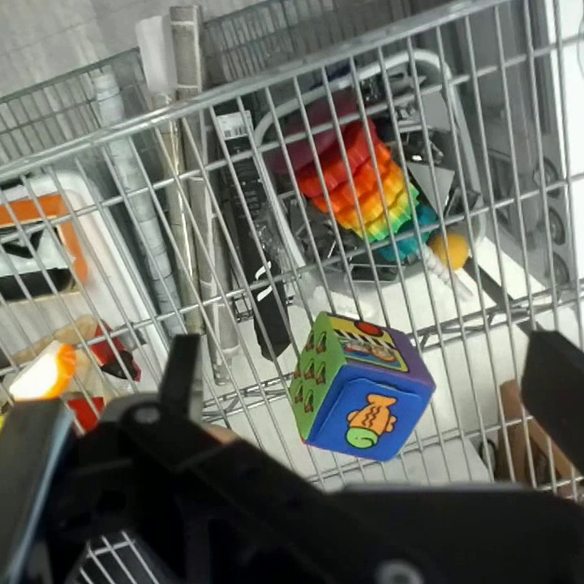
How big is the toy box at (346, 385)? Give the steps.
True size ≈ 9.8 cm
Endpoints: (294, 370), (424, 408)
Size in the image = √((424 - 294)² + (408 - 370)²) = 135 px
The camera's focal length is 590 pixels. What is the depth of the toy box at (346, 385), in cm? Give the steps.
Depth = focal length · true size / size in the image = 590 · 9.8 / 135 = 42.8 cm
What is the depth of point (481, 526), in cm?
8.9
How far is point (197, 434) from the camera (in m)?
0.112
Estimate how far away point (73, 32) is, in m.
1.027
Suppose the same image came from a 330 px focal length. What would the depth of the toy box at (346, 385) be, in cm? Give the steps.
Depth = focal length · true size / size in the image = 330 · 9.8 / 135 = 24.0 cm
